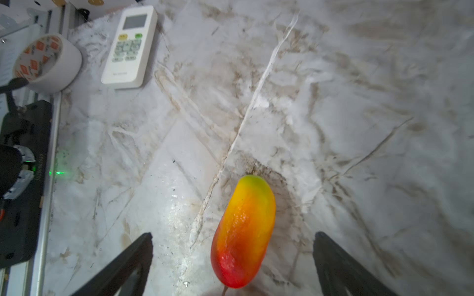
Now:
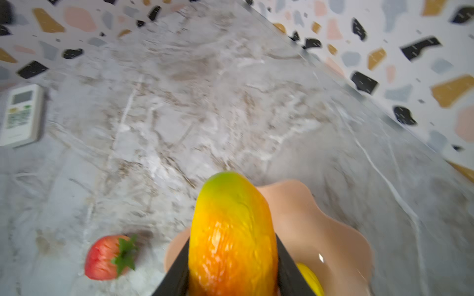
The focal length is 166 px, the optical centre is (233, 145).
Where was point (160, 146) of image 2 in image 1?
[323, 156]
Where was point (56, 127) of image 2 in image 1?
[165, 74]
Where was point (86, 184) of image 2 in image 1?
[194, 178]
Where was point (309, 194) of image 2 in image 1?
out of view
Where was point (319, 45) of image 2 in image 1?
out of view
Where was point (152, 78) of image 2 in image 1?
[314, 24]
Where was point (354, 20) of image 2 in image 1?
out of view
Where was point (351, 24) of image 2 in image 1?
out of view
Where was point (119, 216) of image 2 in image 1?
hidden
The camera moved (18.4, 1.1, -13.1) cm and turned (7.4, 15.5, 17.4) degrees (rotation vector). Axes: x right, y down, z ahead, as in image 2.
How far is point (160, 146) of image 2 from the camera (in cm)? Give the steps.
Same point in image 1: (323, 156)
Lens distortion: small
Corrected for the turn = (323, 156) rotated by (-7.4, -15.5, -17.4) degrees = (274, 157)
Shift in x = 274 - 160 = 114 px
Pixels from centre = 274 - 233 = 41 px
Depth = (focal length · move right - pixels from centre · move ahead) / shift = (166 · 18.4 - 41 · (-13.1)) / 114 = (3054.4 - (-537.1)) / 114 = 3591.5 / 114 = 31.5 cm
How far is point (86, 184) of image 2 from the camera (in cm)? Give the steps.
Same point in image 1: (194, 178)
Lens distortion: small
Corrected for the turn = (194, 178) rotated by (-7.4, -15.5, -17.4) degrees = (158, 225)
Shift in x = 158 - 86 = 72 px
Pixels from centre = 158 - 233 = -75 px
Depth = (focal length · move right - pixels from centre · move ahead) / shift = (166 · 18.4 - (-75) · (-13.1)) / 72 = (3054.4 - 982.5) / 72 = 2071.9 / 72 = 28.8 cm
